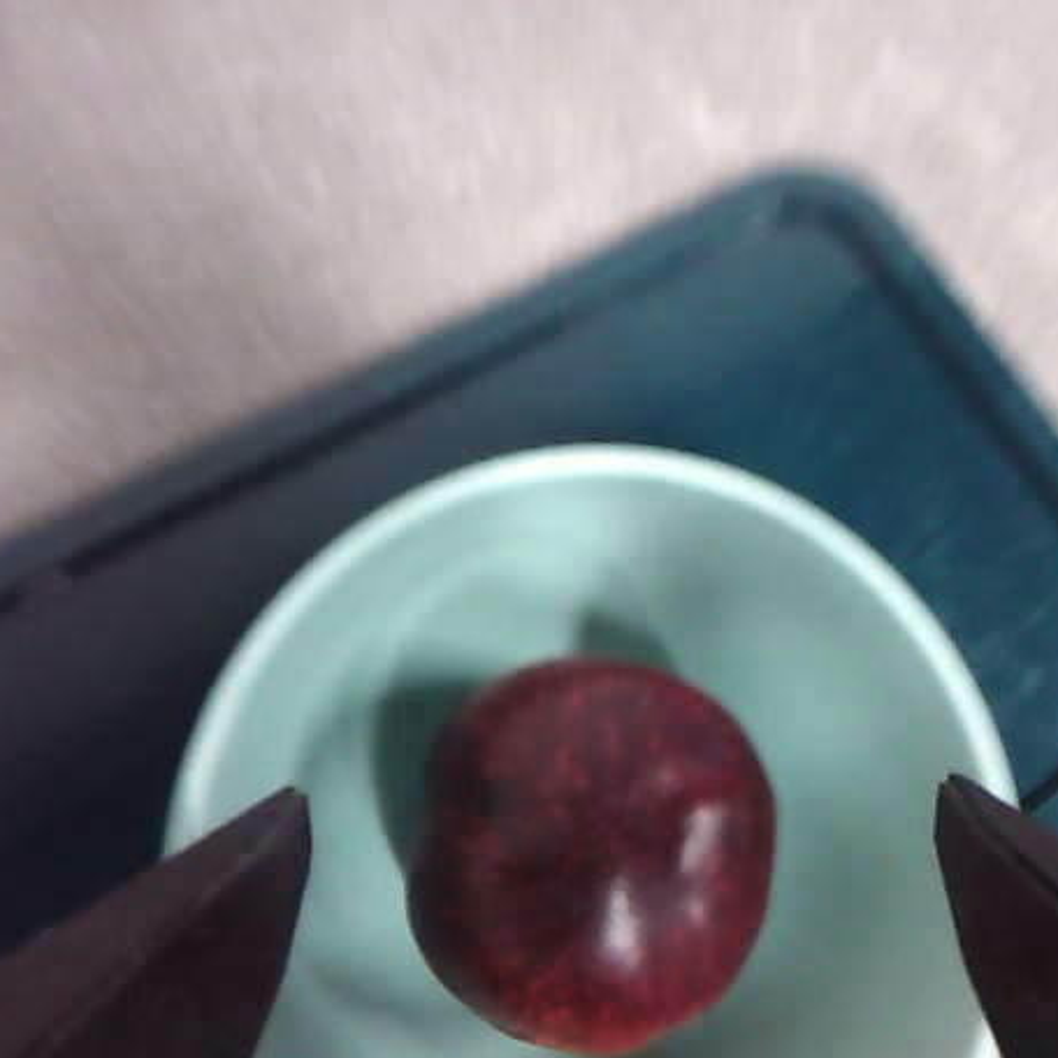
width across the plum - 5.4 cm
